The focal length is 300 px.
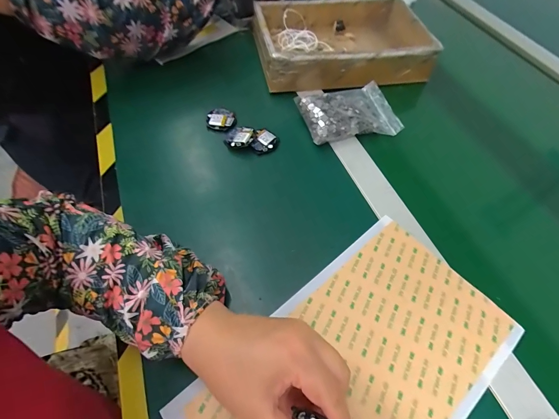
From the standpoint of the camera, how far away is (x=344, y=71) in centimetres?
47.8

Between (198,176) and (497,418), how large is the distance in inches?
16.18

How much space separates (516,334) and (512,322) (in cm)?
1.1

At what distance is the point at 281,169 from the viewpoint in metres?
0.446

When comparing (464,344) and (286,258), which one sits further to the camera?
(286,258)

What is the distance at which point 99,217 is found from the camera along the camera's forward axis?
0.279m

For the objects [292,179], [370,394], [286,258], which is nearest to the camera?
[370,394]

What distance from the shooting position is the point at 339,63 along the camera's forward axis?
0.462 metres

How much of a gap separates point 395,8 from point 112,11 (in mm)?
499

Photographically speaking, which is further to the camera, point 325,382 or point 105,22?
point 105,22

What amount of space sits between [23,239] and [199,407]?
0.634 ft

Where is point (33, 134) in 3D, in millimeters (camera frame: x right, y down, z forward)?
(-492, -151, 604)

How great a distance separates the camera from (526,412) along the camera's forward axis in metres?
0.256

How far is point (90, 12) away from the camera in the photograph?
1.379ft

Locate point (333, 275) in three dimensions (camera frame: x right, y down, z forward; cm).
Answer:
(5.8, 7.0, 32.1)

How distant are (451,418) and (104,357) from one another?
40.6 cm

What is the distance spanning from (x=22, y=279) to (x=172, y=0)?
46.0 cm

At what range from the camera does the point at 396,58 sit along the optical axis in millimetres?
473

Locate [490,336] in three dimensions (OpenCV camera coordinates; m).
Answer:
(0.203, 0.123, 0.291)

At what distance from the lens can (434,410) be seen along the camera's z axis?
0.259 meters

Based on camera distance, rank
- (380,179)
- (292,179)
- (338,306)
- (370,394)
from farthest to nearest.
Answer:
(292,179), (380,179), (338,306), (370,394)

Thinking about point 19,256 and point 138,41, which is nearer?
point 19,256

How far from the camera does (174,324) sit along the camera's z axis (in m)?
0.220
